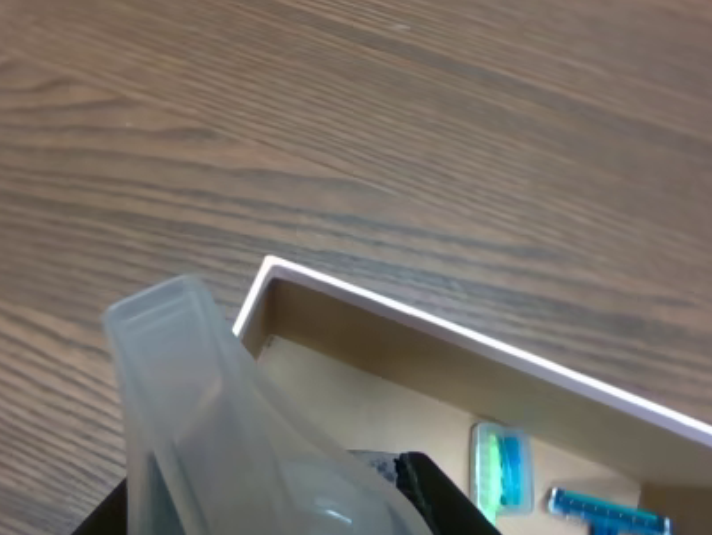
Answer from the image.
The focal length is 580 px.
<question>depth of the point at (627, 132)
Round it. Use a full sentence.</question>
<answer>The point at (627, 132) has a depth from the camera of 33 cm.</answer>
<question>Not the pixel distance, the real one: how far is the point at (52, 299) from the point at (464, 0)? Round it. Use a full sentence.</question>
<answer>Going straight from the point at (52, 299) to the point at (464, 0) covers 28 cm.</answer>
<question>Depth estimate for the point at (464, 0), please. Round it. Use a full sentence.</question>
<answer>Seen from the camera, the point at (464, 0) lies at a depth of 35 cm.</answer>
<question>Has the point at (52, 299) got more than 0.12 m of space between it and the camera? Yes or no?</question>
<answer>Yes.</answer>
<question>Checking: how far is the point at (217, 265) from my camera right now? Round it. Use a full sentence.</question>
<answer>Relative to the camera, the point at (217, 265) sits at a depth of 27 cm.</answer>
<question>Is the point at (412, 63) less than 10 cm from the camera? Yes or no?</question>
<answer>No.</answer>
